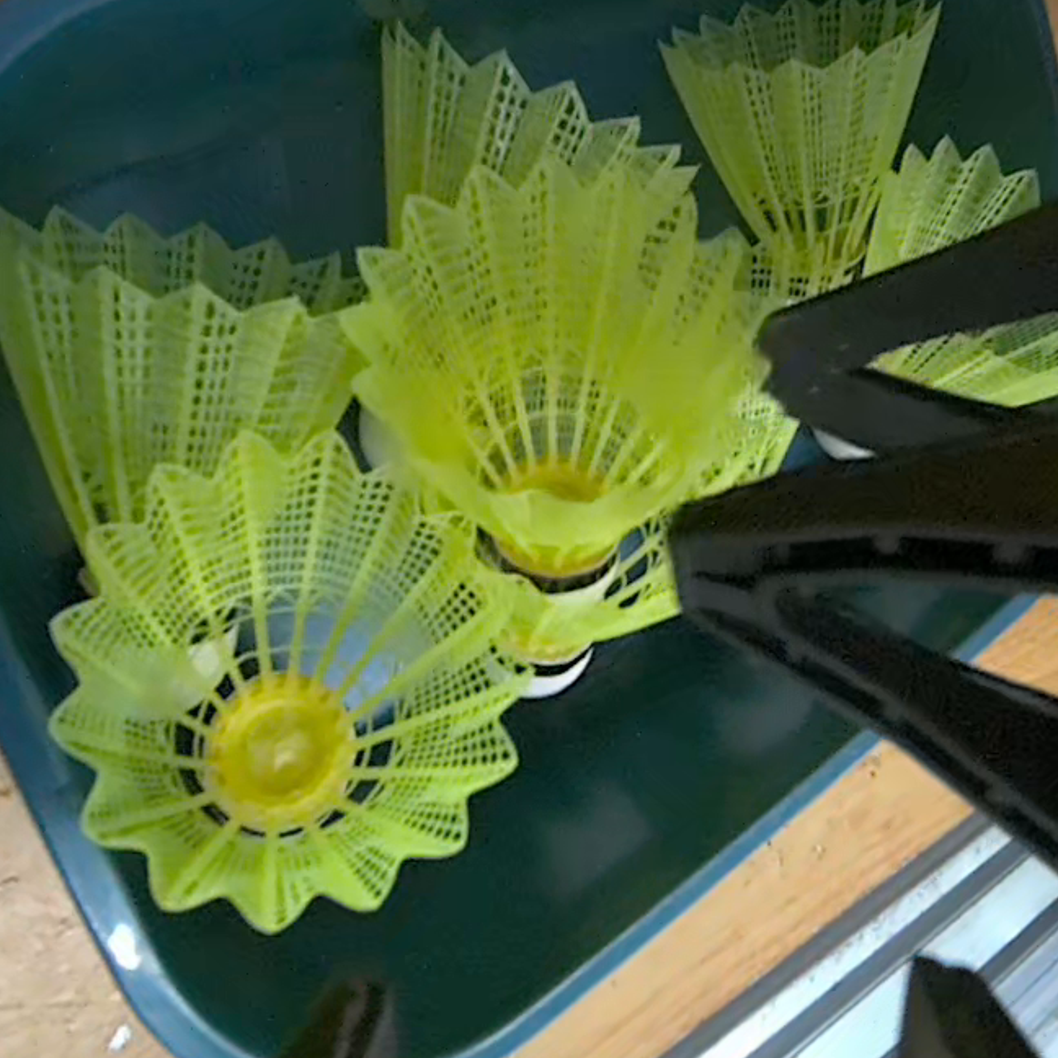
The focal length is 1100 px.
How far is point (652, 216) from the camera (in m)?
0.195
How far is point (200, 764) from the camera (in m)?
0.168
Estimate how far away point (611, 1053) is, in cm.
27.6
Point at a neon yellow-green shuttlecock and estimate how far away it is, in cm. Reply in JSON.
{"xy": [284, 635], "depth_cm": 17.9}
